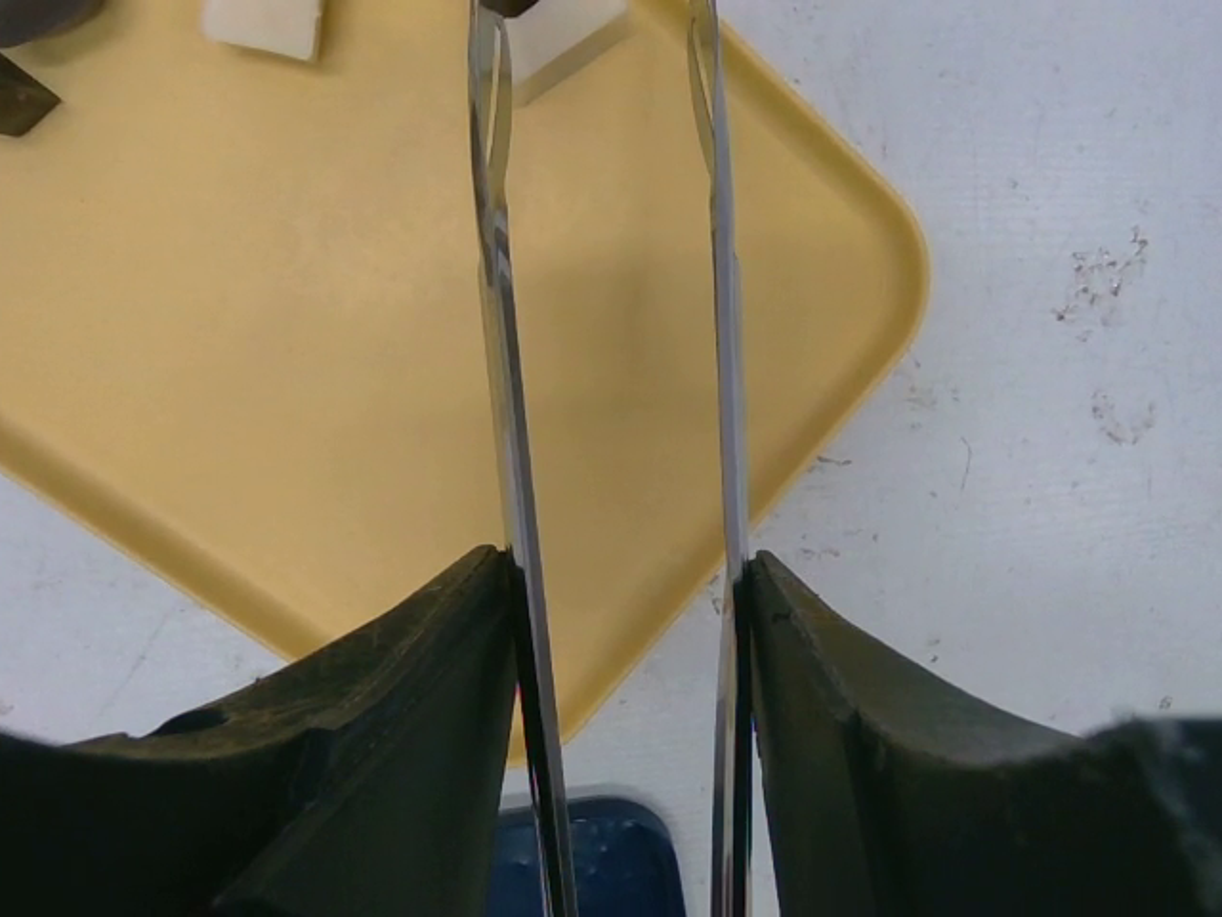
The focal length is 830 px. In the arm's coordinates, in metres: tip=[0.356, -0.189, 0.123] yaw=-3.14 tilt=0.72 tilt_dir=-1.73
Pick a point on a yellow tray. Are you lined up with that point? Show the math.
Yellow tray: at (167, 281)
Spot straight below the gripper: (592, 460)
Gap right in the picture ~ -0.120 m
Gap up in the picture ~ 0.054 m
Picture right, in the arm's axes = (cos(yaw), sin(yaw)) = (cos(-3.14), sin(-3.14)) = (-1.000, -0.002)
Picture up, in the arm's axes = (-sin(yaw), cos(yaw)) = (0.002, -1.000)
Move = gap right * picture right + gap up * picture up = -0.120 * (-1.000, -0.002) + 0.054 * (0.002, -1.000) = (0.120, -0.054) m
Goal = tip + move = (0.356, -0.189) + (0.120, -0.054) = (0.476, -0.243) m
Distance to move = sqrt(0.120**2 + (-0.054)**2) = 0.132 m
Lined up (within 0.02 m)? 0.132 >= 0.02, so no
